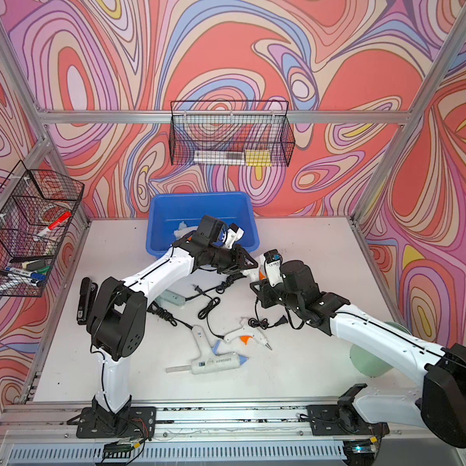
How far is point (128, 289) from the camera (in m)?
0.52
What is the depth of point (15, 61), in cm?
78.6
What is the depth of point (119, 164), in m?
1.07
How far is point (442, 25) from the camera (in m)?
0.75
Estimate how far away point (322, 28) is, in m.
0.77
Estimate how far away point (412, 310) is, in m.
0.94
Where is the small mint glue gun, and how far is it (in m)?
(182, 226), 1.163 m
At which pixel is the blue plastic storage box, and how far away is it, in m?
(170, 210), 1.165 m
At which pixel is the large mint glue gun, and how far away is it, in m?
(173, 297), 0.960 m
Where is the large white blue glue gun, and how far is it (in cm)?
(210, 361), 81.0 cm
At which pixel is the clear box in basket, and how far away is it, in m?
(201, 157), 0.838 m
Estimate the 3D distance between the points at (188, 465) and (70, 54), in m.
1.13
